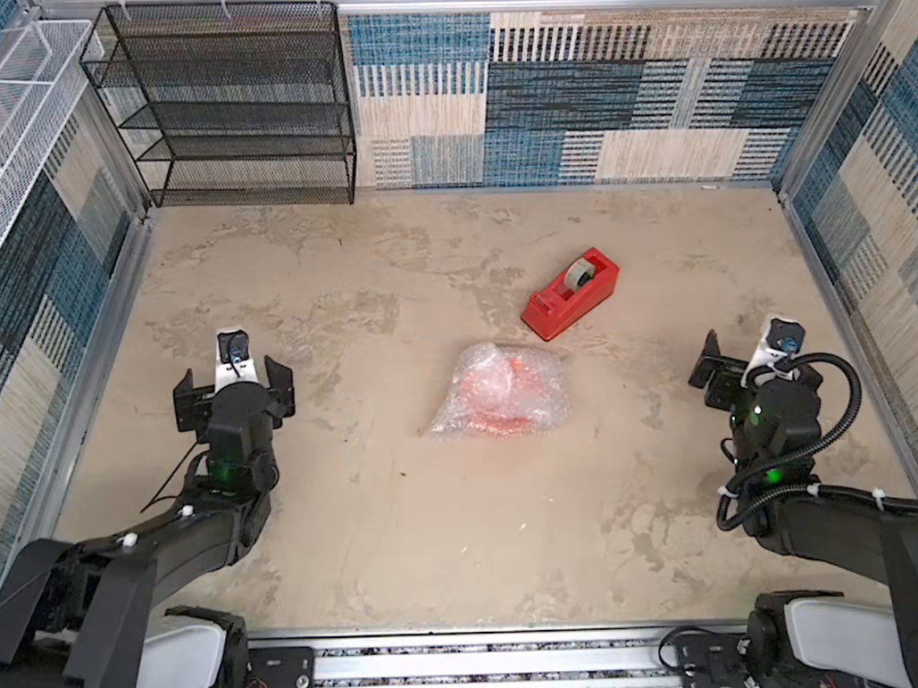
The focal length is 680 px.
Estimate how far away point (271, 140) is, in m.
1.175
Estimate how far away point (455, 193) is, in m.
1.255
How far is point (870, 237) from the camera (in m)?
1.040
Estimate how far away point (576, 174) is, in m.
1.257
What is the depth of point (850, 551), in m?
0.564
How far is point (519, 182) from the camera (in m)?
1.269
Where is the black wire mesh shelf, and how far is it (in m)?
(224, 104), 1.118 m
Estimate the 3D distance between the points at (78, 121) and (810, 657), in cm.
117.6
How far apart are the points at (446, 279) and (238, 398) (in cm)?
47.2
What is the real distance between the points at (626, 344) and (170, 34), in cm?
83.4
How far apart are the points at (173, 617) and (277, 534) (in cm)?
23.4
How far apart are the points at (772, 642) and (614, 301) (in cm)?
51.2
